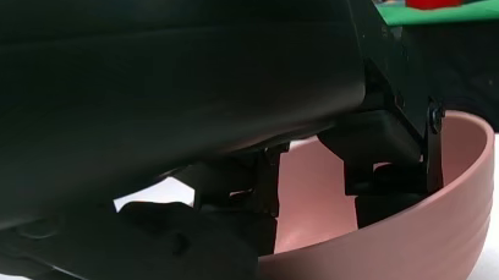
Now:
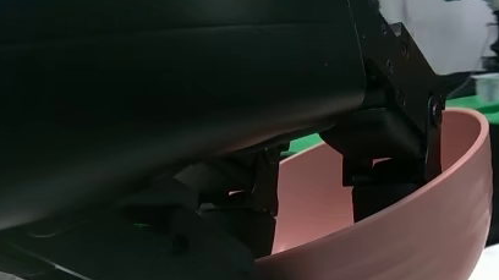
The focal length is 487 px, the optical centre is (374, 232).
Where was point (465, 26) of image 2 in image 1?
out of view
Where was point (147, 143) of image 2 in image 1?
on the gripper
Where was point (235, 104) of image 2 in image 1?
on the gripper
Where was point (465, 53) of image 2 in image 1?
out of view
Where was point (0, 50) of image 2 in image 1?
on the gripper
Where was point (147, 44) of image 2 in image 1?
on the gripper
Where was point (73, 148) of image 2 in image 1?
on the gripper
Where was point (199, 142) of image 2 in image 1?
on the gripper
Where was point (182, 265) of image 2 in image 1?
on the gripper
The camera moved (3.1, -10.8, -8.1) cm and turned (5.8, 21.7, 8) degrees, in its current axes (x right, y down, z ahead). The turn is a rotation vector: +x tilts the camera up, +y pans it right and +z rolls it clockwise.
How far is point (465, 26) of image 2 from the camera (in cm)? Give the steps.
Same point in image 1: out of view, so can't triangulate
Depth ~ 141.7 cm
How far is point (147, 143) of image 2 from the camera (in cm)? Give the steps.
Same point in image 1: it moves with the camera, so can't triangulate
Depth ~ 6.2 cm
